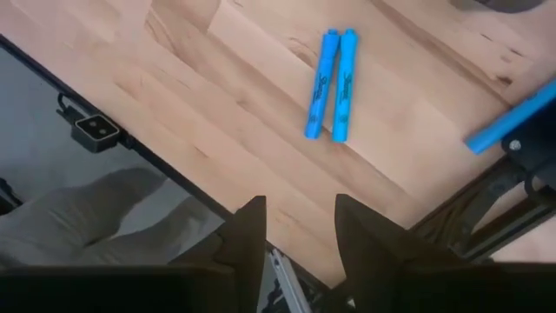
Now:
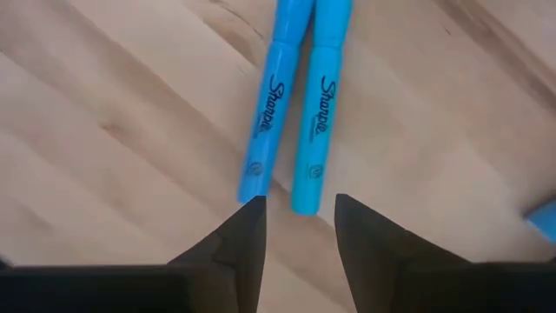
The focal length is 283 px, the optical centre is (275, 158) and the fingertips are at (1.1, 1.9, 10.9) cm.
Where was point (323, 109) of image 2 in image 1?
[345, 88]
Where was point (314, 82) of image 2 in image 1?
[340, 75]
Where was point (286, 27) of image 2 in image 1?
[326, 51]
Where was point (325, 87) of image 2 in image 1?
[345, 77]
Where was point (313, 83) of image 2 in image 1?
[340, 75]
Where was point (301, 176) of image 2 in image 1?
[337, 122]
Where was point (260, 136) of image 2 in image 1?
[315, 102]
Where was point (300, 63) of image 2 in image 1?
[334, 66]
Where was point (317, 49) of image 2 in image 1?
[342, 59]
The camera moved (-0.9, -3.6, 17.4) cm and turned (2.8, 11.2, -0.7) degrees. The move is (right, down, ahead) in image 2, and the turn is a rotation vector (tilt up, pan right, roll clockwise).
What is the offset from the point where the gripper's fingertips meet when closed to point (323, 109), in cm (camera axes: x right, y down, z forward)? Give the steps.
In image 1: (345, 88)
Lens distortion: small
With the camera's turn undone = (345, 88) rotated by (-2.8, -11.2, 0.7) degrees = (289, 105)
Disparity in x = 289 - 323 = -34 px
Pixels from centre = 289 - 275 = 14 px
Depth = (focal length × move right - pixels from centre × move ahead) / disparity = (283 × (-0.9) - 14 × 17.4) / (-34) = (-254.7 - 243.6) / (-34) = -498.3 / (-34) = 14.7 cm
Right of the camera = (x - centre x) × depth / focal length = (323 - 275) × 14.7 / 283 = 2.5 cm
Down from the camera = (y - centre y) × depth / focal length = (109 - 158) × 14.7 / 283 = -2.5 cm
From the fingertips = (right, down, depth) - fingertips = (2.5, -2.5, 14.7) - (1.1, 1.9, 10.9) = (1.4, -4.4, 3.8) cm
Between the fingers? no
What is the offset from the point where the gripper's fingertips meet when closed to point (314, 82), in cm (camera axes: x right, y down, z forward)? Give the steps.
In image 1: (340, 75)
Lens distortion: small
With the camera's turn undone = (340, 75) rotated by (-2.8, -11.2, 0.7) degrees = (284, 92)
Disparity in x = 284 - 314 = -30 px
Pixels from centre = 284 - 275 = 9 px
Depth = (focal length × move right - pixels from centre × move ahead) / disparity = (283 × (-0.9) - 9 × 17.4) / (-30) = (-254.7 - 156.6) / (-30) = -411.3 / (-30) = 13.7 cm
Right of the camera = (x - centre x) × depth / focal length = (314 - 275) × 13.7 / 283 = 1.9 cm
Down from the camera = (y - centre y) × depth / focal length = (82 - 158) × 13.7 / 283 = -3.7 cm
From the fingertips = (right, down, depth) - fingertips = (1.9, -3.7, 13.7) - (1.1, 1.9, 10.9) = (0.8, -5.6, 2.8) cm
Between the fingers? no
